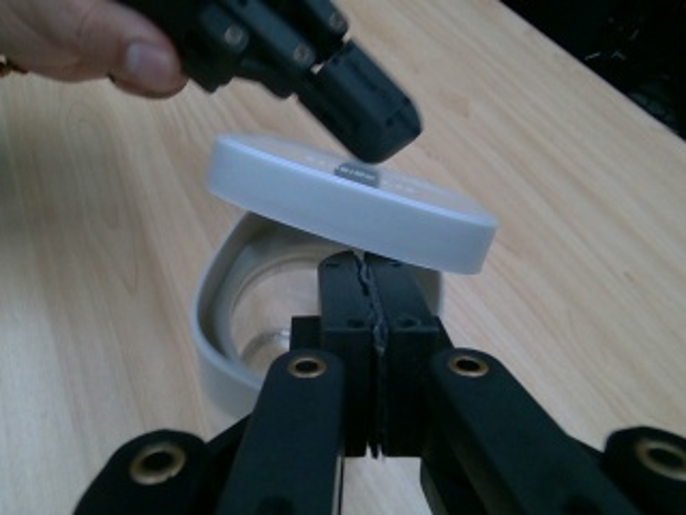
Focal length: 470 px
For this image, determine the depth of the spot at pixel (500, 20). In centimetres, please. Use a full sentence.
The range from the camera to the spot at pixel (500, 20) is 50.5cm.
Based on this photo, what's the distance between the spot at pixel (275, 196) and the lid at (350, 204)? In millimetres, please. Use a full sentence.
The spot at pixel (275, 196) and the lid at (350, 204) sit about 16mm from each other.
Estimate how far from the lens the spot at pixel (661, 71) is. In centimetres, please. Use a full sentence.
The distance between the lens and the spot at pixel (661, 71) is 166.8cm.
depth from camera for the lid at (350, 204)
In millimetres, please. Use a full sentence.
From where the picture was taken, the lid at (350, 204) is about 96mm away.
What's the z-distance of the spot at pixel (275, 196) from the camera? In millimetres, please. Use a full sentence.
The camera is separated from the spot at pixel (275, 196) by 97mm.
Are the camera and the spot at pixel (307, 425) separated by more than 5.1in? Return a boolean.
False
